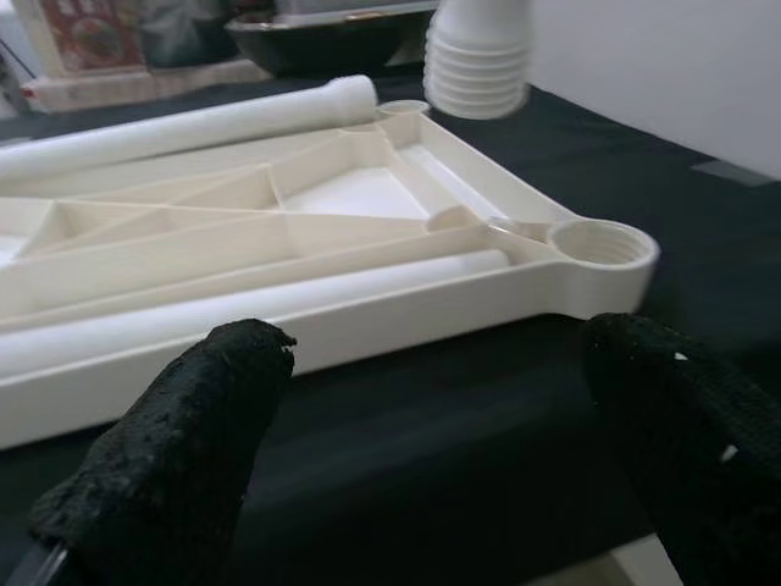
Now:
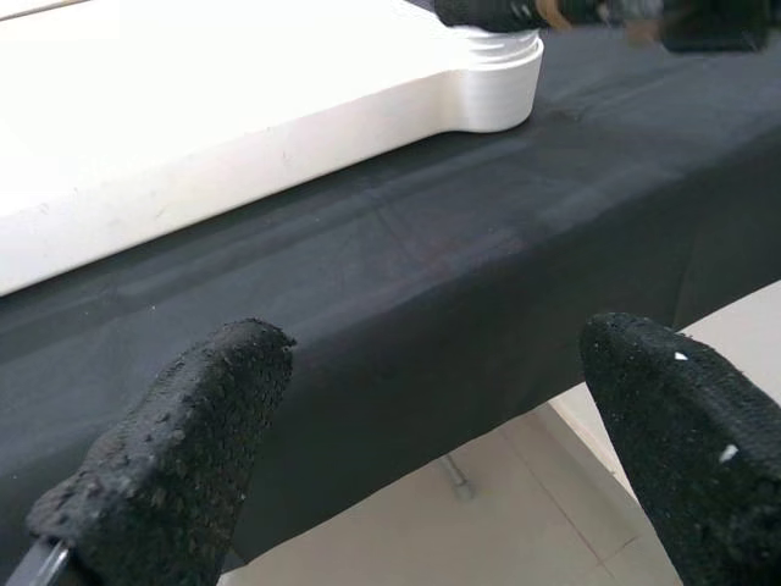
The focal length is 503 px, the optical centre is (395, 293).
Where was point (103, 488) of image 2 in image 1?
on the gripper
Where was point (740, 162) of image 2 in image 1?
out of view
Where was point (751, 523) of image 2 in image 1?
on the gripper
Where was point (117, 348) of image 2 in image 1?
hidden
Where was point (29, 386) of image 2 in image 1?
hidden
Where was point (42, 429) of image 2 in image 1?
hidden
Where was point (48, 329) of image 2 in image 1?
hidden
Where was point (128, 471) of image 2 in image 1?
on the gripper
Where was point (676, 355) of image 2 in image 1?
on the gripper
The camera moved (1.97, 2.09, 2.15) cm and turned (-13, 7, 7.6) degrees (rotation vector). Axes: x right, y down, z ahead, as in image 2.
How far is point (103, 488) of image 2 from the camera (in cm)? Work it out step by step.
In image 1: it moves with the camera, so can't triangulate
Depth: about 5.5 cm
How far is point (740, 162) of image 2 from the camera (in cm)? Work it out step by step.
In image 1: out of view, so can't triangulate
Depth: about 21.4 cm
